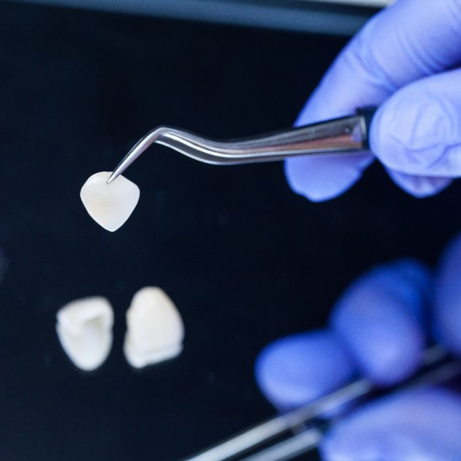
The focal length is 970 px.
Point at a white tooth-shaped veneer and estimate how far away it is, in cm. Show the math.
Location: (152, 328)
Opposite edges: (149, 364), (155, 286)
Size in pixels = sqrt((155 - 149)**2 + (364 - 286)**2) = 78 px
True size ~ 1.3 cm
Depth = focal length * true size / size in pixels = 970 * 1.3 / 78 = 16.2 cm
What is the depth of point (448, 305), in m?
0.156
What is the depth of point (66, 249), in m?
0.158
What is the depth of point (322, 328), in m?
0.166
